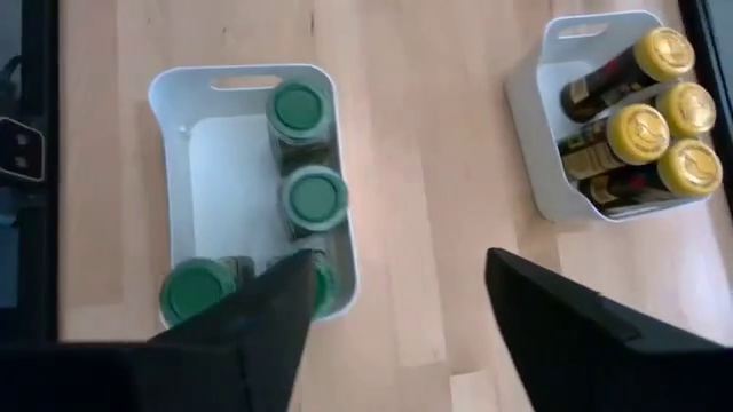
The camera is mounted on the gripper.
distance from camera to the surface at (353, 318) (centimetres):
34.8
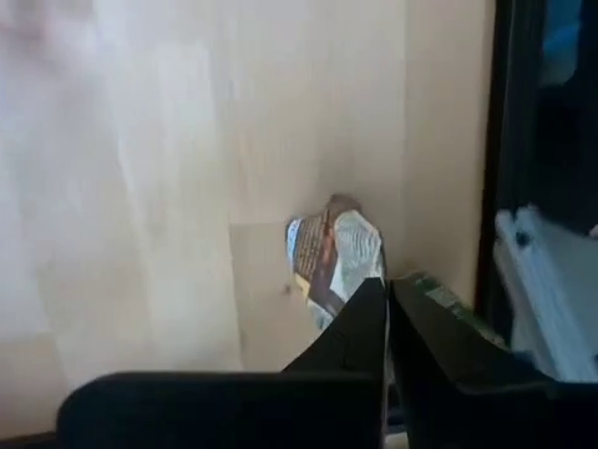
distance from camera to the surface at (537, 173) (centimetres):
22.3
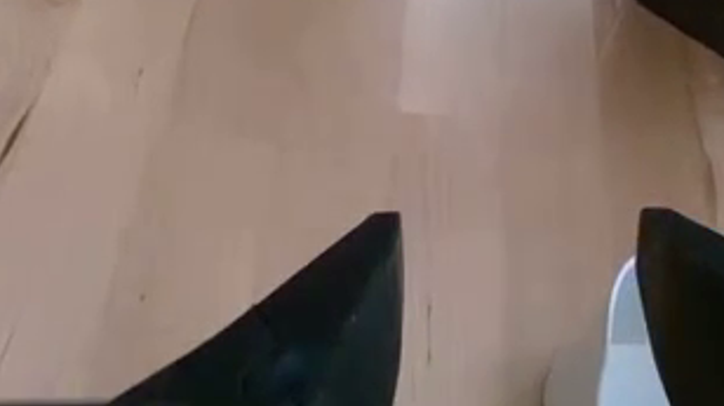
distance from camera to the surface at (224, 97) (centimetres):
32.1
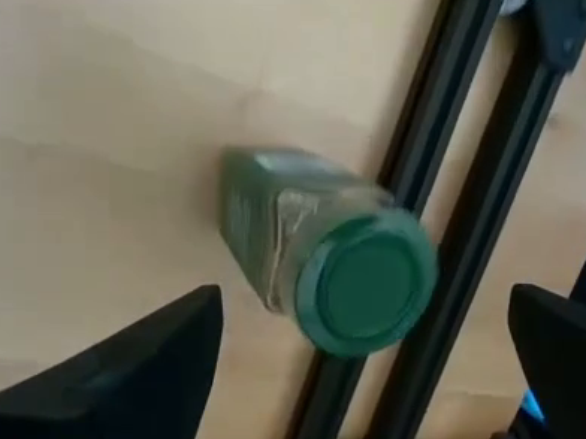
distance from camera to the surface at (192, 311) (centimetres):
8.8
